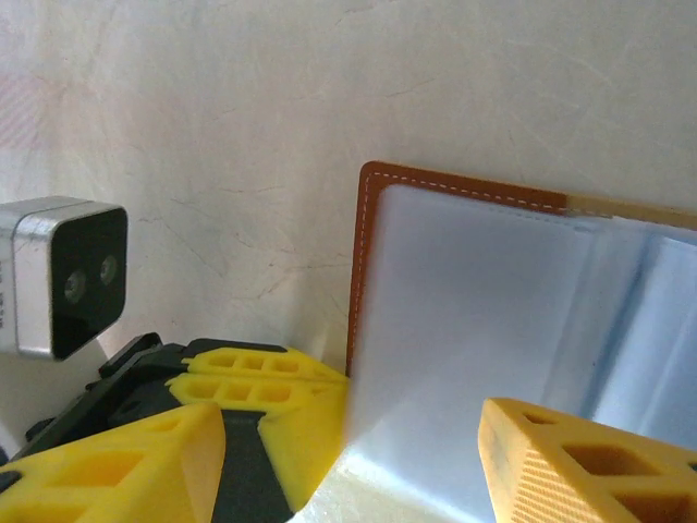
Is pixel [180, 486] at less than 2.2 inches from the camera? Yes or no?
no
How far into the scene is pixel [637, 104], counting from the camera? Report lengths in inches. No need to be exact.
4 inches
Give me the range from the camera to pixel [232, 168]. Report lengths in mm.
190 millimetres
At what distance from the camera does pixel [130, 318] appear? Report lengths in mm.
286 millimetres
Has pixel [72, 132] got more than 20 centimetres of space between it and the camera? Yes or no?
yes
